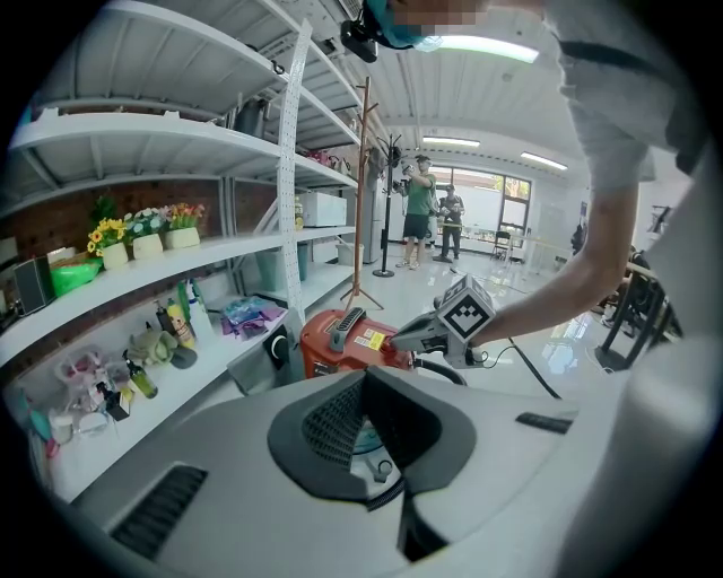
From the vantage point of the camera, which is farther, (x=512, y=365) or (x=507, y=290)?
(x=507, y=290)

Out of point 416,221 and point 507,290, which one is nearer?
point 507,290

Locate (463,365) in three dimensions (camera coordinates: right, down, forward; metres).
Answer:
(0.179, 0.140, 0.270)

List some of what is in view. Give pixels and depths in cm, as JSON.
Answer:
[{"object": "vacuum cleaner", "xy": [338, 335], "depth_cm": 33.9}]

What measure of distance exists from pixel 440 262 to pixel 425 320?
309.9 centimetres

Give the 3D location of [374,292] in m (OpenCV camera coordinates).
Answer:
(0.088, 0.040, 1.676)

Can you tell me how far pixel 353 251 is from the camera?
1.786m

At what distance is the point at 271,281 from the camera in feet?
3.608

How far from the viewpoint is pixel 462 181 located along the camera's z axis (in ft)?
13.821

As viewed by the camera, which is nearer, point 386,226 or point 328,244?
point 386,226

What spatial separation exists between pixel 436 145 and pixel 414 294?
469.3 cm

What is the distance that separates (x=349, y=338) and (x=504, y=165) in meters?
6.503

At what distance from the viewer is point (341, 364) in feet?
1.087

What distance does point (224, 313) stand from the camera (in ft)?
2.259

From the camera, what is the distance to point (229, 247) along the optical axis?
525 millimetres

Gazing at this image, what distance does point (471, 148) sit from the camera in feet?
11.080

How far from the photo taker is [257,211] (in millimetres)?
1206

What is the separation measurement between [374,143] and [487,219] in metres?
3.988
